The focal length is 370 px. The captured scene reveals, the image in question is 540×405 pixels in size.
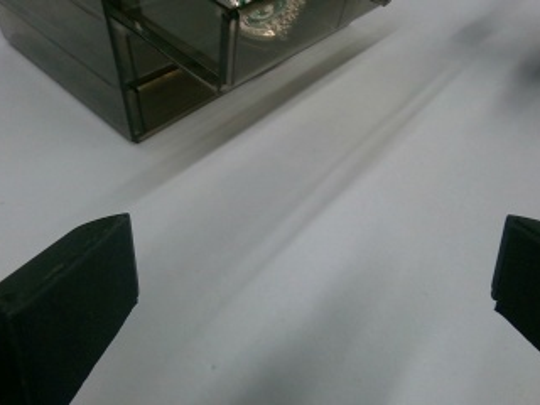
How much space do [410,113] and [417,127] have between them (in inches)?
0.58

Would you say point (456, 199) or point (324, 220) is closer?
point (324, 220)

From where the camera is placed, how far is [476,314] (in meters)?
0.175

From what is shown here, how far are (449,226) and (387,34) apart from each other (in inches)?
8.21

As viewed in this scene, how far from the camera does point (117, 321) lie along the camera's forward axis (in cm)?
8.0

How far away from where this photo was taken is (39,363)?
5.9cm

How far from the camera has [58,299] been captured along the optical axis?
0.063 meters

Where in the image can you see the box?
[167,58]

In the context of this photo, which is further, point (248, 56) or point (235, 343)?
point (235, 343)

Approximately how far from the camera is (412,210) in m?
0.209

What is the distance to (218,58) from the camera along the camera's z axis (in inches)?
4.97

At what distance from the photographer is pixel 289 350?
15.5 cm

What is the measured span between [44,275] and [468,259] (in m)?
0.196

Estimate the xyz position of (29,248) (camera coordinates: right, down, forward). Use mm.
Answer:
(-107, 21, 166)

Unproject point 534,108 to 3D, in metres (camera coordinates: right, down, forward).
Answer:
(0.215, -0.076, 0.289)

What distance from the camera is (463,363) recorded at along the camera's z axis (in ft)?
0.523

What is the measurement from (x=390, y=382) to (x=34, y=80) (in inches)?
10.32

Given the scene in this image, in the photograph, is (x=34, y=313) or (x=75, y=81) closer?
(x=34, y=313)
